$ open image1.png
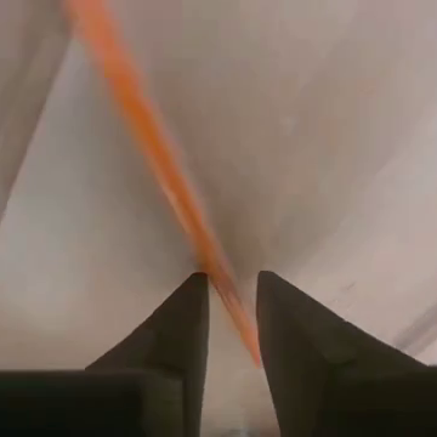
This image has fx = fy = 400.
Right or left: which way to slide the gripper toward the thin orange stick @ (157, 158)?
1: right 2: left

2

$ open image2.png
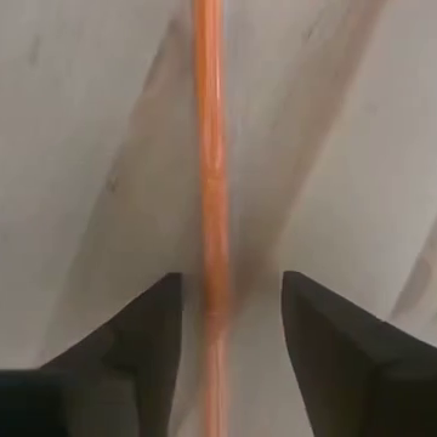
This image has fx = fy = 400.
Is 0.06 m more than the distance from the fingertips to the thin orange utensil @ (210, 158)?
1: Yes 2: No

1

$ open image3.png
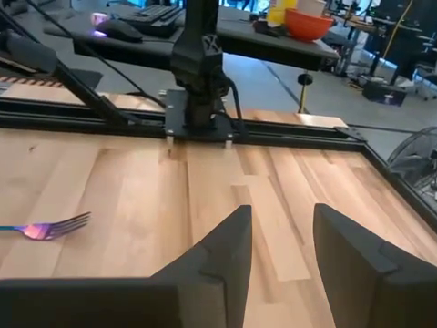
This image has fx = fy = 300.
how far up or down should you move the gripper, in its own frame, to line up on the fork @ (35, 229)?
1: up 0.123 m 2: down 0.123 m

2

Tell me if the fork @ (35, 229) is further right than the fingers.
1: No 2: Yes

1

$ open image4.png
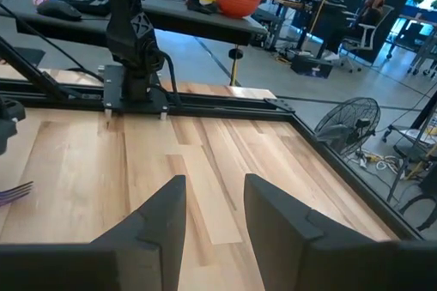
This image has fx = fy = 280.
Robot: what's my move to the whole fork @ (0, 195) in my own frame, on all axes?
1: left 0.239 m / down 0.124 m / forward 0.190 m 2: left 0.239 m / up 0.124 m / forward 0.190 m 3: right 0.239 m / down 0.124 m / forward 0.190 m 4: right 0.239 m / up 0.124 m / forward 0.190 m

1

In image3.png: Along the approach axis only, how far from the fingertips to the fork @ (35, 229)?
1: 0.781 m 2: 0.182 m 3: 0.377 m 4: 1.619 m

2

